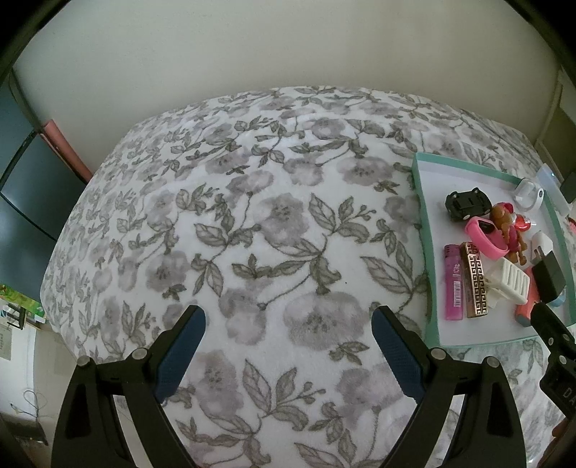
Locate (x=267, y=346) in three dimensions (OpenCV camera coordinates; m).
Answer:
(-0.018, 0.093, 0.193)

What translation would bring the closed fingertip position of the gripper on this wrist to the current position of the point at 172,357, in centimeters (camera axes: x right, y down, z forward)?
(-4.5, 0.8, -6.0)

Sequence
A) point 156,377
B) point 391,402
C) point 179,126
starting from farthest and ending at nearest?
1. point 179,126
2. point 391,402
3. point 156,377

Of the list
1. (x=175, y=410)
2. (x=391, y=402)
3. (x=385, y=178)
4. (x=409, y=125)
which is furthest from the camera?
(x=409, y=125)

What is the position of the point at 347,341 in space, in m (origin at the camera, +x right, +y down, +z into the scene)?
(0.055, 0.085, 0.183)

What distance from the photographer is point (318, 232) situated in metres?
0.24

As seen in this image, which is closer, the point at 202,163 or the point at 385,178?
the point at 385,178

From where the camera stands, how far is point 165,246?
0.893 feet

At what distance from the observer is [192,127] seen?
423 millimetres

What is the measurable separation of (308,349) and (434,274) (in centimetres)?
13.3

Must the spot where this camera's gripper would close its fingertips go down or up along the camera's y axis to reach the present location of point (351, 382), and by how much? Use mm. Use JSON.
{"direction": "down", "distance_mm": 84}

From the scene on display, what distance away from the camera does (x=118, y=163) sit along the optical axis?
0.46m

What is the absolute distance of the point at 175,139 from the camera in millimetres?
414

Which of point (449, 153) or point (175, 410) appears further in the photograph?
point (449, 153)

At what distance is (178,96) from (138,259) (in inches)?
21.63

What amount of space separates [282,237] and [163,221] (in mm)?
190

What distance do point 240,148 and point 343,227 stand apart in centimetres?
20.7

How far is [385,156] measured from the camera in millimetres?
271

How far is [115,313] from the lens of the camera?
240 mm

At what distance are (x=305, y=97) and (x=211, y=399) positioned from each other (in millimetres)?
528

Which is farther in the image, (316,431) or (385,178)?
(385,178)

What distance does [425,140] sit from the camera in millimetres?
269

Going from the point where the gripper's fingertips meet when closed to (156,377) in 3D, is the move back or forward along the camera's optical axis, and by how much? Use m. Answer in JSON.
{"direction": "back", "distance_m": 0.073}

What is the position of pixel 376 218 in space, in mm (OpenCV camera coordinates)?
(101, -33, 233)

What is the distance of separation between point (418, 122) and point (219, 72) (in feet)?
1.64

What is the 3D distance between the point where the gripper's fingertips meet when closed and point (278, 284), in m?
0.09

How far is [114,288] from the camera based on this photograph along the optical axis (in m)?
0.26
